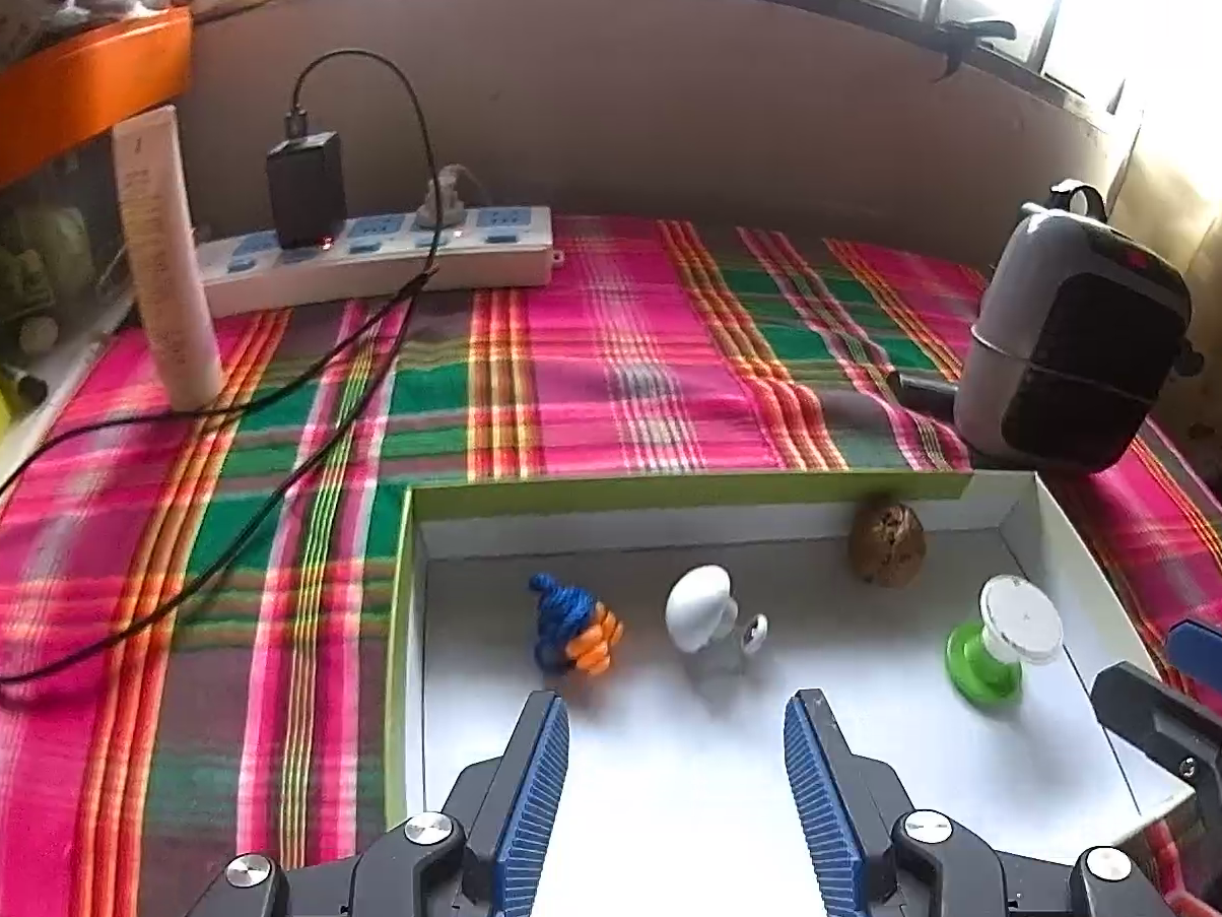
**Suppose a radar at the camera lens pinged once. Would the echo off the blue-orange toy @ column 575, row 630 arrive before the echo off the white power strip @ column 502, row 245?**
yes

**With fake shallow focus locked on the nearest part of the scene, which of the blue-orange toy @ column 575, row 630 or the white power strip @ column 502, row 245 would look crisper?**
the blue-orange toy

**Starting from the middle of the photo, should the arm slide right or left to touch the plaid cloth @ column 244, row 748?**
left

